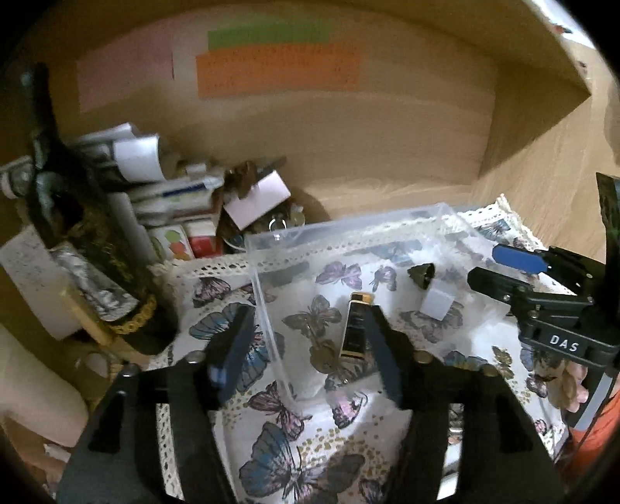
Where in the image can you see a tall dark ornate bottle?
(93, 252)

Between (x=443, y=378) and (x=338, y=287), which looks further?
(x=338, y=287)

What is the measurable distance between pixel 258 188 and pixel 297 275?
0.365 feet

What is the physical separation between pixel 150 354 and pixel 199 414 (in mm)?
215

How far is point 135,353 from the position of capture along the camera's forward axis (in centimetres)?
19.6

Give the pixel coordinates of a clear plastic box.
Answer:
(260, 279)

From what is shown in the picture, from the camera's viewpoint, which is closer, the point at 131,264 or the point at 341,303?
the point at 131,264

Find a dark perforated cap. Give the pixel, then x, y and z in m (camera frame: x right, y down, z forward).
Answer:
[421, 275], at (0.128, 0.030, 0.254)

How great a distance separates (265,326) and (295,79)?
27.8 cm

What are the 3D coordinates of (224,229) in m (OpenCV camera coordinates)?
(-0.097, -0.023, 0.260)

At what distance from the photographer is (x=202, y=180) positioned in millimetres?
201

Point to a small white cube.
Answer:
(438, 304)

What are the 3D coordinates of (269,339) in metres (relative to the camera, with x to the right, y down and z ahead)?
(-0.027, 0.059, 0.150)

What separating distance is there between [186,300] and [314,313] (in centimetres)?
14.6

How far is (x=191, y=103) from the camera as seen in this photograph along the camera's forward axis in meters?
0.22

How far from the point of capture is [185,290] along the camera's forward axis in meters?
0.24

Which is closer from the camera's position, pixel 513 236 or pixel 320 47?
pixel 320 47

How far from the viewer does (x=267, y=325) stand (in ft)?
0.51

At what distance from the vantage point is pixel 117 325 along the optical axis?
6.02 inches

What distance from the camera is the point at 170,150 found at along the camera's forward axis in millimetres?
250

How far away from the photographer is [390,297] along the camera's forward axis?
0.851 feet
